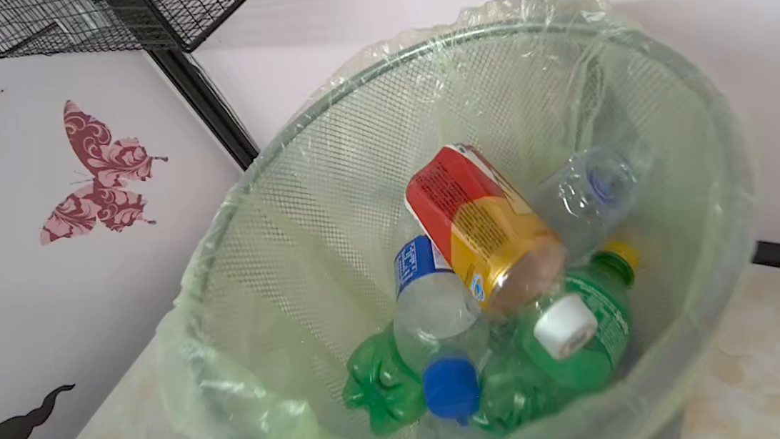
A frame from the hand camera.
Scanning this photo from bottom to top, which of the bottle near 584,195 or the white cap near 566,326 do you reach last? the bottle
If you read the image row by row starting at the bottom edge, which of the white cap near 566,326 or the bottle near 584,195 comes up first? the white cap
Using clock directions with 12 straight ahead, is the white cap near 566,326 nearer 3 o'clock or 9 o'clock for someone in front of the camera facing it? 9 o'clock
